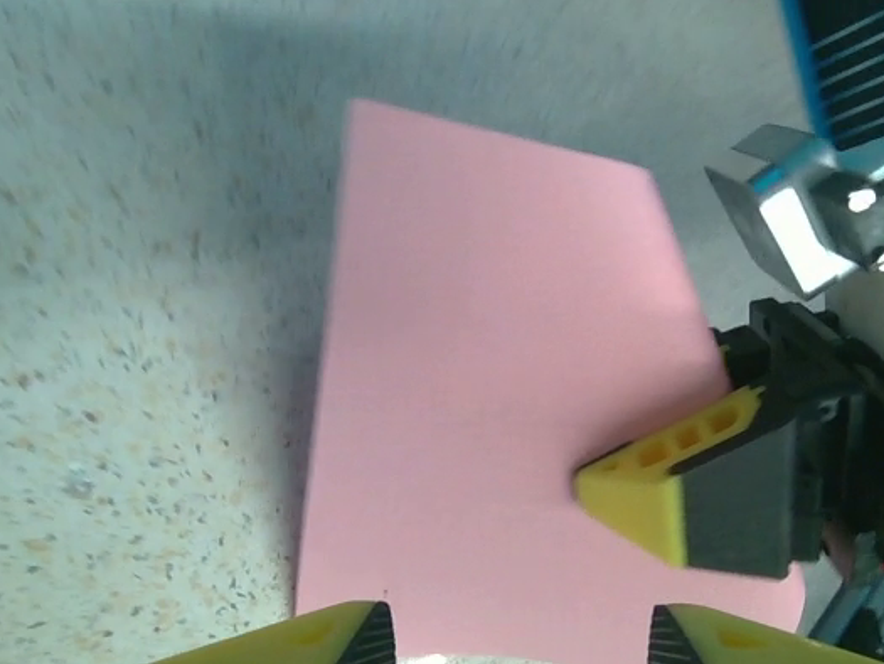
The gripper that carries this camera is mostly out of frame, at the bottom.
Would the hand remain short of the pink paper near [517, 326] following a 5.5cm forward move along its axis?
yes
